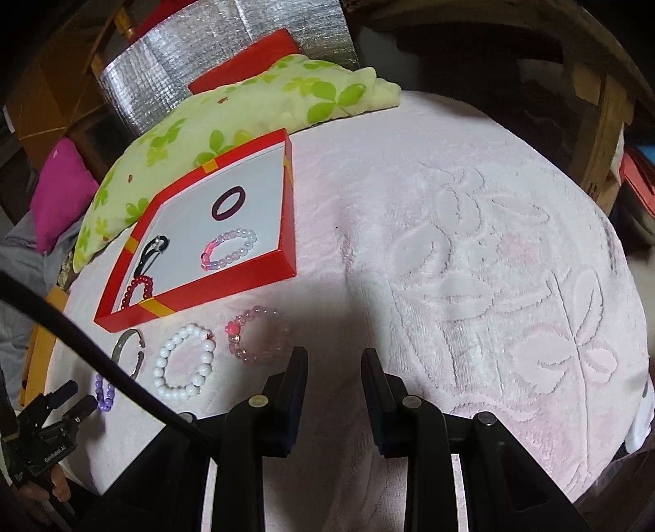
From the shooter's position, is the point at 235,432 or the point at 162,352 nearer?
the point at 235,432

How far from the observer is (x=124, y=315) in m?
0.195

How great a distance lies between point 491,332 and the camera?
129 millimetres

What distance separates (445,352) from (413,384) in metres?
0.026

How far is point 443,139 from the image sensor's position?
258mm

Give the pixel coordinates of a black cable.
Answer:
[102,360]

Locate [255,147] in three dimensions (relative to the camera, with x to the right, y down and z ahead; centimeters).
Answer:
(-11.9, -21.9, 33.2)

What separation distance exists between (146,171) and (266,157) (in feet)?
0.934

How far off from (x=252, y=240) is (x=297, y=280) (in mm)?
67

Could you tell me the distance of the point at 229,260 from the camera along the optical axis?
213mm

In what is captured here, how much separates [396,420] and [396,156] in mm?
271

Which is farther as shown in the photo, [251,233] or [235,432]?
[251,233]

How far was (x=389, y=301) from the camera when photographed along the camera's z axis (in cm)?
15.6

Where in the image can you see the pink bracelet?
[245,317]

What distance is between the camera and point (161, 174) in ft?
1.211

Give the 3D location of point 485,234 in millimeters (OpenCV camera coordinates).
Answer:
(119, -42, 167)

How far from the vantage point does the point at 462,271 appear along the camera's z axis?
15.5 cm

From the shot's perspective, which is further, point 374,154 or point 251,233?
point 374,154

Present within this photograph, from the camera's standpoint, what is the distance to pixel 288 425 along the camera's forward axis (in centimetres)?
7.4
